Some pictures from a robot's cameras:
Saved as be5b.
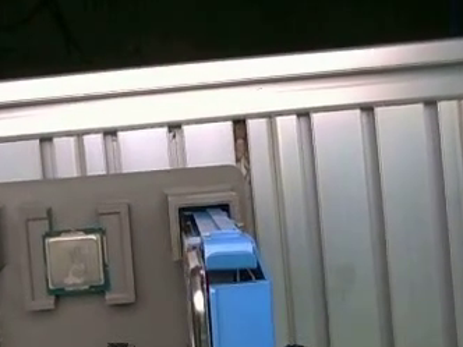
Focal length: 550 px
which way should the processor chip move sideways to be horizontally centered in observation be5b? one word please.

right

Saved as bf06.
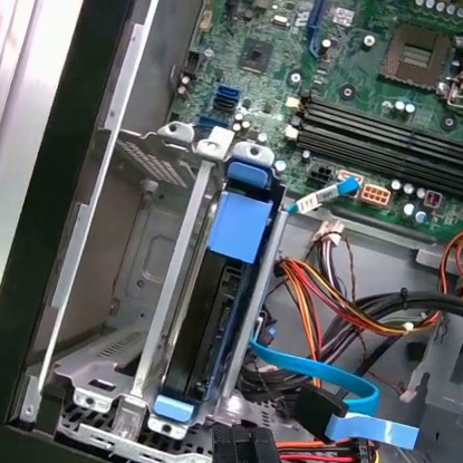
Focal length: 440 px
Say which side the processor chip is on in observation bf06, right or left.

right

